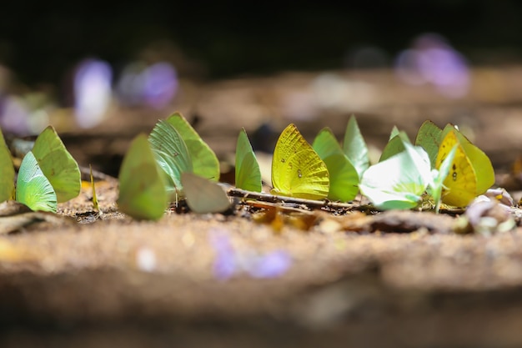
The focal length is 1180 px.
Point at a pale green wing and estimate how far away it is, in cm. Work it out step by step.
Location: (142, 183)
Endpoints: (137, 137), (145, 219)
Size in pixels = √((145 - 137)² + (219 - 137)²) = 82 px
True size ≈ 3.3 cm
Depth = focal length · true size / size in pixels = 1180 · 3.3 / 82 = 47.5 cm
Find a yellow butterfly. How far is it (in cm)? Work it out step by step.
Location: (464, 168)
Endpoints: (452, 125), (470, 201)
Size in pixels = √((470 - 452)² + (201 - 125)²) = 78 px
True size ≈ 3.4 cm
Depth = focal length · true size / size in pixels = 1180 · 3.4 / 78 = 51.4 cm
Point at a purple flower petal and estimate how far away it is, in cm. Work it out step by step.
Location: (271, 264)
Endpoints: (248, 272), (290, 258)
Size in pixels = √((290 - 248)² + (272 - 258)²) = 44 px
True size ≈ 1.6 cm
Depth = focal length · true size / size in pixels = 1180 · 1.6 / 44 = 42.9 cm
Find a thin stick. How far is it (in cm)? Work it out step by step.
Location: (293, 199)
Endpoints: (227, 193), (370, 208)
Size in pixels = √((370 - 227)² + (208 - 193)²) = 144 px
True size ≈ 6.4 cm
Depth = focal length · true size / size in pixels = 1180 · 6.4 / 144 = 52.4 cm
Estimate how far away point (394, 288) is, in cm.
39.9
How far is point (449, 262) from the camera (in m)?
0.427
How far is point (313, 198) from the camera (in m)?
0.529
